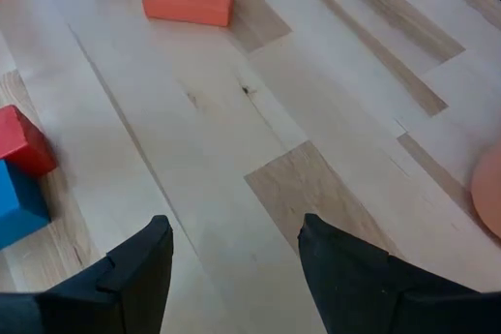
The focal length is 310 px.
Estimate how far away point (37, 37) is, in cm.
22.0
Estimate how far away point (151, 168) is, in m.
0.18
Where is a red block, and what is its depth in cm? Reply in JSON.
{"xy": [2, 136], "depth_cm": 15.6}
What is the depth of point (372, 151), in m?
0.18
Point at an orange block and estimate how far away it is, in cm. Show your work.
Location: (208, 15)
Endpoints: (145, 13), (230, 13)
Span in pixels = 230 - 145 = 85 px
True span ≈ 6.0 cm
Depth = focal length · true span / span in pixels = 310 · 6.0 / 85 = 21.9 cm
